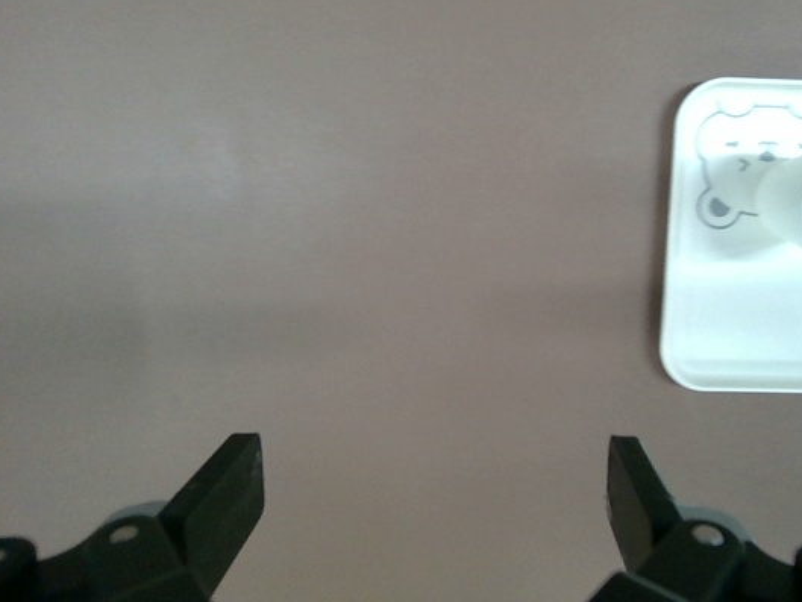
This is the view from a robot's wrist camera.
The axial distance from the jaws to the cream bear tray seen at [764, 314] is 26.1 cm.
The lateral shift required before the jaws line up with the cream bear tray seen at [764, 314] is 22.3 cm right.
